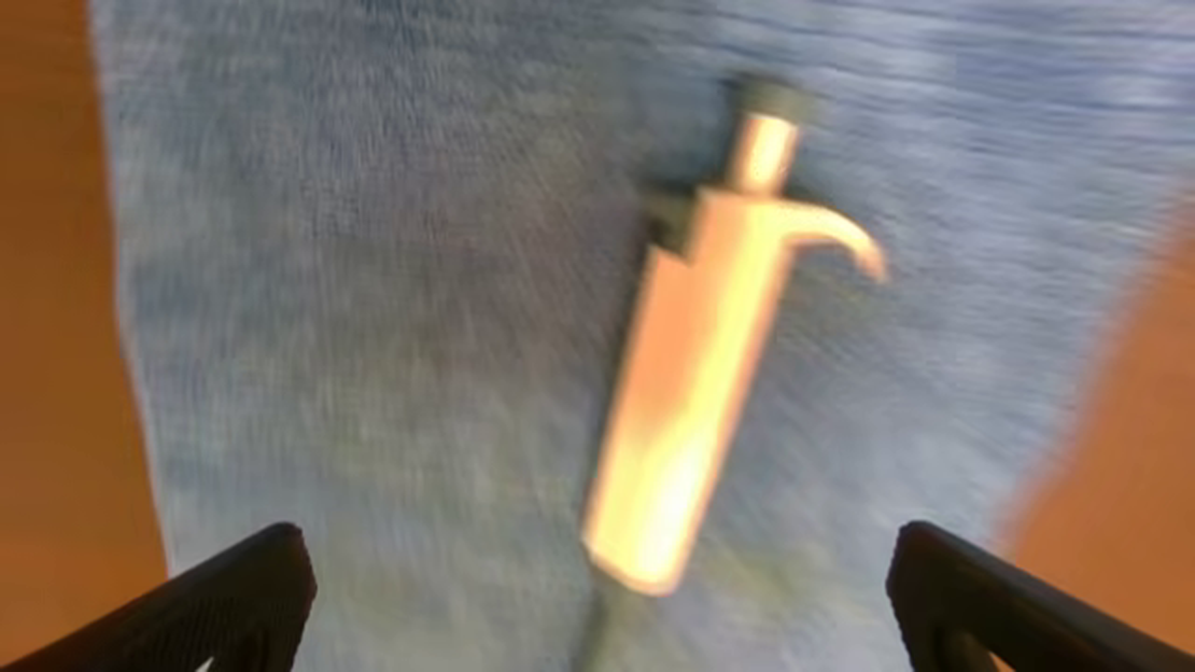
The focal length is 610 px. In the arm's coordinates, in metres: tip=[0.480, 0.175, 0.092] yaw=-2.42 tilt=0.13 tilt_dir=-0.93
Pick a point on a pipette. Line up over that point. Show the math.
Pipette: at (701, 404)
Where the gripper would land: (602, 356)
Offset right in the picture ~ 0.027 m
Offset up in the picture ~ -0.007 m
Picture right, in the arm's axes = (cos(yaw), sin(yaw)) = (cos(-2.42), sin(-2.42)) = (-0.751, -0.661)
Picture up, in the arm's axes = (-sin(yaw), cos(yaw)) = (0.661, -0.751)
Move = offset right * picture right + offset up * picture up = 0.027 * (-0.751, -0.661) + (-0.007) * (0.661, -0.751) = (-0.025, -0.013) m
Goal = tip + move = (0.480, 0.175) + (-0.025, -0.013) = (0.455, 0.162) m
Distance to move = sqrt((-0.025)**2 + (-0.013)**2) = 0.028 m
Lined up before moving (within 0.02 m)? 0.028 >= 0.02, so no
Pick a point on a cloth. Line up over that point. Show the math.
Cloth: at (374, 280)
Where the gripper would land: (602, 356)
Offset right in the picture ~ -0.067 m
Offset up in the picture ~ 0.023 m
Picture right, in the arm's axes = (cos(yaw), sin(yaw)) = (cos(-2.42), sin(-2.42)) = (-0.751, -0.661)
Picture up, in the arm's axes = (-sin(yaw), cos(yaw)) = (0.661, -0.751)
Move = offset right * picture right + offset up * picture up = -0.067 * (-0.751, -0.661) + 0.023 * (0.661, -0.751) = (0.066, 0.027) m
Goal = tip + move = (0.480, 0.175) + (0.066, 0.027) = (0.546, 0.202) m
Distance to move = sqrt(0.066**2 + 0.027**2) = 0.071 m
Lined up before moving (within 0.02 m)? 0.071 >= 0.02, so no
